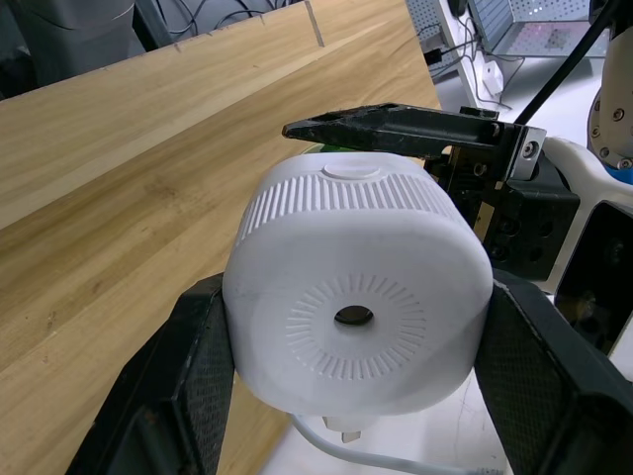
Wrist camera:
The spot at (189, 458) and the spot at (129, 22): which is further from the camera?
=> the spot at (129, 22)
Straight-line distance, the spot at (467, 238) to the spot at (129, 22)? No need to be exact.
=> 488 mm
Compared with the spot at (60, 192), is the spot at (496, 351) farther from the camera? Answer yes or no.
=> no
